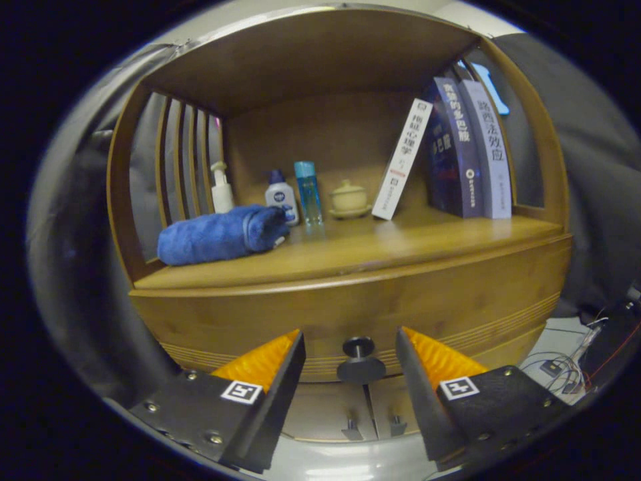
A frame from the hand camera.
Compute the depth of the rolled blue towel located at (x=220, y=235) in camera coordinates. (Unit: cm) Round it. I'd say 23 centimetres.
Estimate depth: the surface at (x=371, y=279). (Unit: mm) 153 millimetres, roughly.
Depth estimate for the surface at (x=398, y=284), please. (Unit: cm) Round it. Close to 15 centimetres.
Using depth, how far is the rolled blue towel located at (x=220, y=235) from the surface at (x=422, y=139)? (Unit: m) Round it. 0.44 metres
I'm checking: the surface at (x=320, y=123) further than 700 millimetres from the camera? No.
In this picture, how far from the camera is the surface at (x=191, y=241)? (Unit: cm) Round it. The surface at (x=191, y=241) sits about 24 centimetres away.
